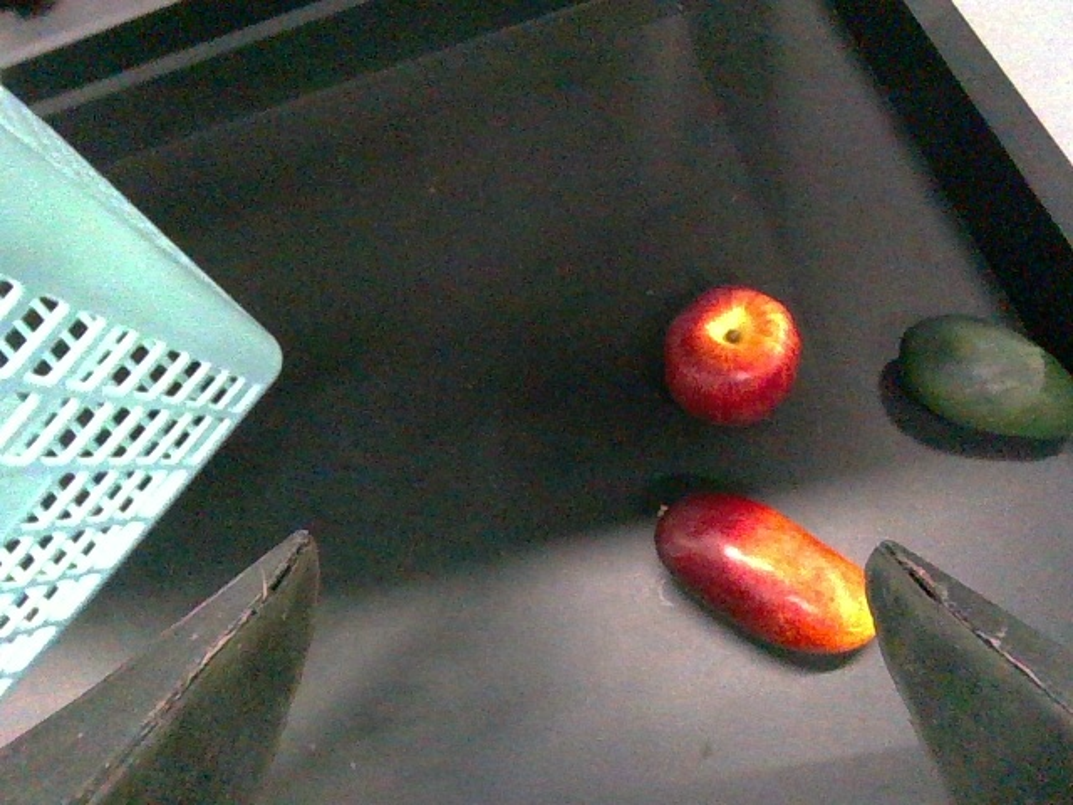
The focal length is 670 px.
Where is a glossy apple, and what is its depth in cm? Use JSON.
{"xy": [733, 353], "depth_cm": 38.0}
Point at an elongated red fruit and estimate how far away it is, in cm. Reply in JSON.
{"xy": [763, 572], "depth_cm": 34.1}
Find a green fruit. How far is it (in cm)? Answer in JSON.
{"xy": [986, 376], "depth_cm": 35.9}
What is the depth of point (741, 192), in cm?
50.6
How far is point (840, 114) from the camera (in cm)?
51.4
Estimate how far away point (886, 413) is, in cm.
40.7
